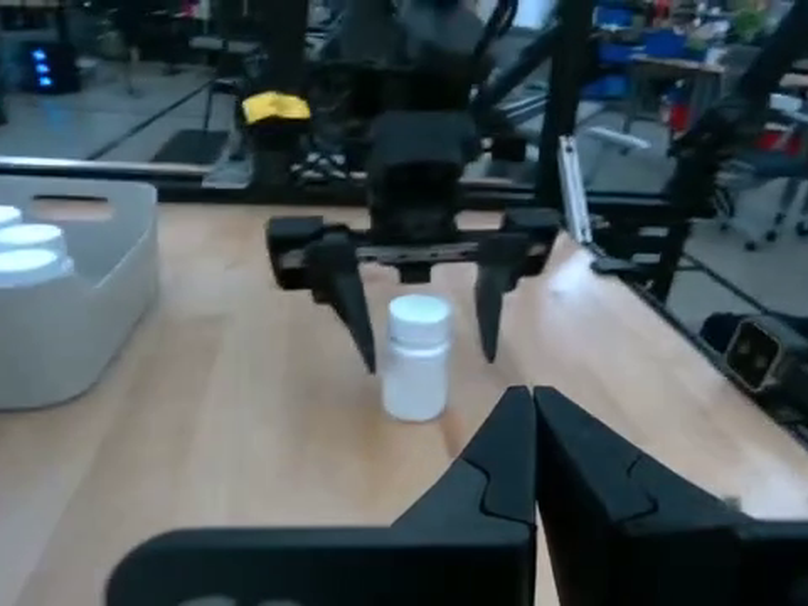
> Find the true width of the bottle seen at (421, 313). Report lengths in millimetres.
36 mm.
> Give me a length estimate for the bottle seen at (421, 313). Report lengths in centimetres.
8.1 cm.
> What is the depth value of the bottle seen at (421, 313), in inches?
12.8 in.
